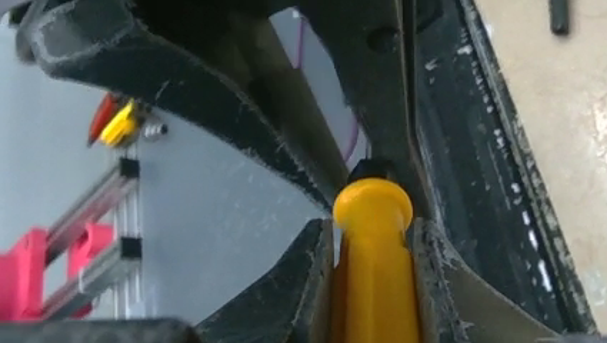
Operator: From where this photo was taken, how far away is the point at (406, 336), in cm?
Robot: 11 centimetres.
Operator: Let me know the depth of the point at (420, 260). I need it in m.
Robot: 0.11 metres or so.
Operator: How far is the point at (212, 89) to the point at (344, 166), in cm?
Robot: The distance is about 5 centimetres.
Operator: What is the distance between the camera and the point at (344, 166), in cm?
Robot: Depth: 18 centimetres.
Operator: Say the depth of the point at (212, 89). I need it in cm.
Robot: Looks like 15 centimetres.
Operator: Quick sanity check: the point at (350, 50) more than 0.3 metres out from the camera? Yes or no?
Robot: No
